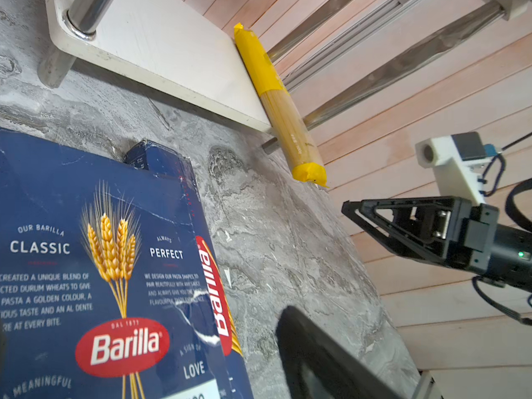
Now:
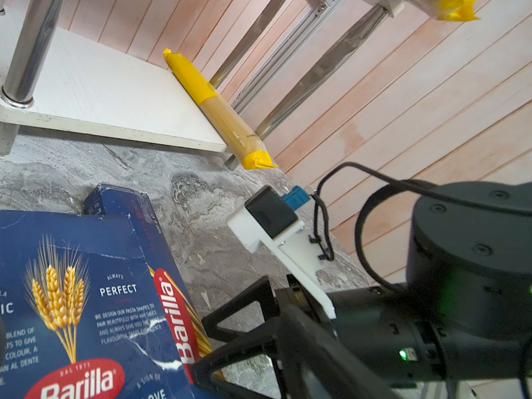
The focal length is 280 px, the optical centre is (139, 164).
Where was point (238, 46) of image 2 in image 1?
[308, 20]
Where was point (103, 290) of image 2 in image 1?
[153, 251]
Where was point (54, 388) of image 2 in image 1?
[106, 339]
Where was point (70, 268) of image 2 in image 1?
[124, 221]
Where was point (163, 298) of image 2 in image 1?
[203, 267]
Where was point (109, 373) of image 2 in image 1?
[156, 335]
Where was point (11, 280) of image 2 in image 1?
[68, 220]
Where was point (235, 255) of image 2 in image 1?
[260, 240]
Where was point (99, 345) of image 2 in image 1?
[148, 304]
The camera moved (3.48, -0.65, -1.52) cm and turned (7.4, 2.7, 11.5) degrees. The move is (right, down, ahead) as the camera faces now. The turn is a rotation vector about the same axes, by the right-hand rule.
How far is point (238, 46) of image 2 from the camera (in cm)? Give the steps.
Match in image 1: (308, 20)
Lens distortion: small, but non-square pixels can throw off triangulation
Depth: about 58.6 cm
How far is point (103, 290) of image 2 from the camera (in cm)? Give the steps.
Match in image 1: (153, 251)
Lens distortion: small, but non-square pixels can throw off triangulation
Depth: about 17.6 cm
